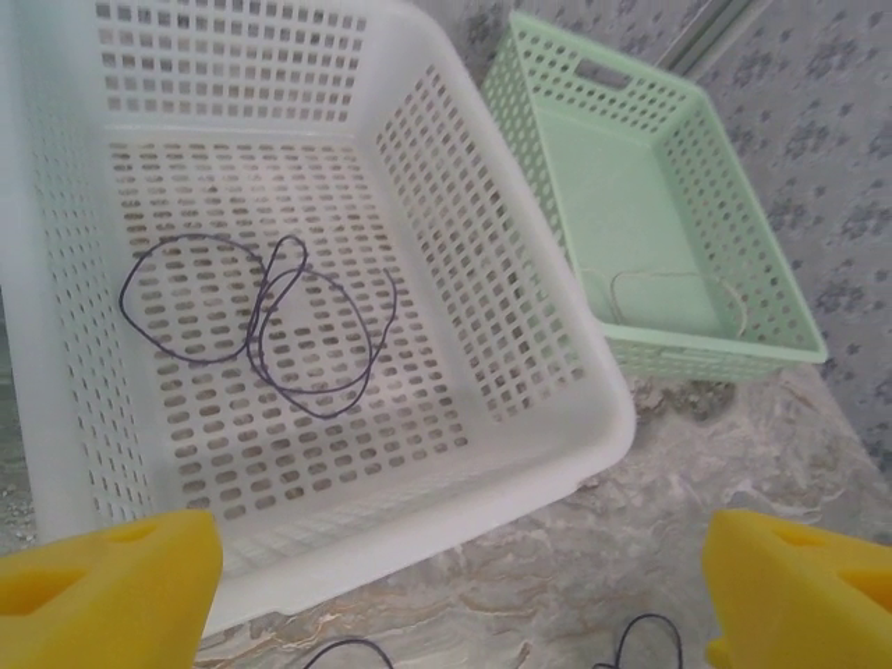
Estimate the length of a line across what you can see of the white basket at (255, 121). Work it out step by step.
Physical span ≈ 26.2 cm
Edge pixels: (9, 330), (556, 249)
Span in pixels = √((556 − 9)² + (330 − 249)²) = 553 px
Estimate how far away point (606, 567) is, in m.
0.367
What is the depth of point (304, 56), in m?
0.378
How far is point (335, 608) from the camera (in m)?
0.286
